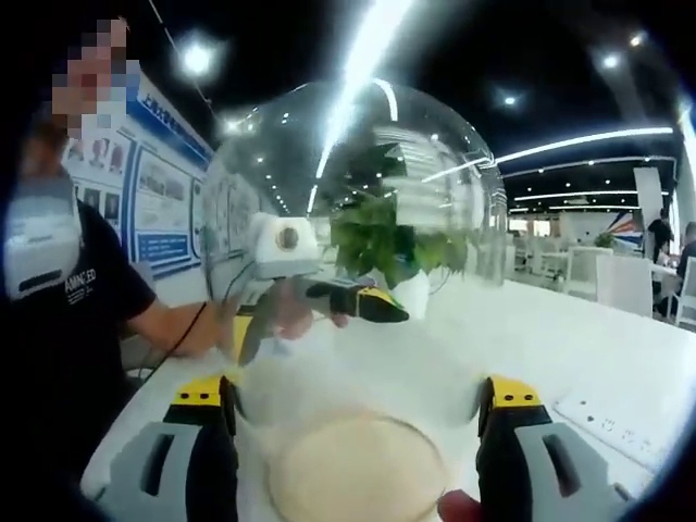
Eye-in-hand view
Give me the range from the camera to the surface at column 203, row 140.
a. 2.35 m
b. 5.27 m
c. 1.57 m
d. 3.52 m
a
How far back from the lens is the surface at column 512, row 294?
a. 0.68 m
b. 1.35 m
a
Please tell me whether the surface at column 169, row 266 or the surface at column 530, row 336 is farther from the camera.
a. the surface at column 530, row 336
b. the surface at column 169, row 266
b
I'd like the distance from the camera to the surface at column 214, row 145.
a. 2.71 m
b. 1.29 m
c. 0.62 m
a
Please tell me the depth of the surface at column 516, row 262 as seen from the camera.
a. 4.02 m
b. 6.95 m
a
